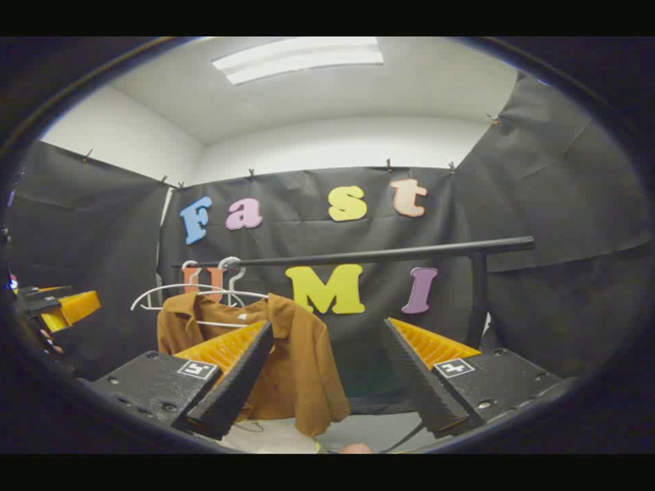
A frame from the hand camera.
> Find the depth of the shirt @ <296, 369>. Give it in centimeters. Answer in JSON.
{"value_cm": 38.0}
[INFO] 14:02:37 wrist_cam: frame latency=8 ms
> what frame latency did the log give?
8 ms
> Please give distance of the spot at <316, 351> from the spot at <339, 236>. Give it in centimeters. Answer in JSON.
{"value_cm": 66.6}
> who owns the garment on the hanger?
can't tell from the photo
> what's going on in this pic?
A gripper with black and orange jaws is facing a brown shirt hanging on a rail, with colorful letters on a black backdrop behind it.
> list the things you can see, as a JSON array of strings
["brown shirt", "white hangers", "dark clothes rail", "colorful letters", "black backdrop", "clips", "ceiling light", "gripper jaws"]
> I need the actual distance from the shirt @ <296, 369> to the spot at <467, 181>, not the on-screen one. Give it in centimeters. Answer in JSON.
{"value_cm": 131.4}
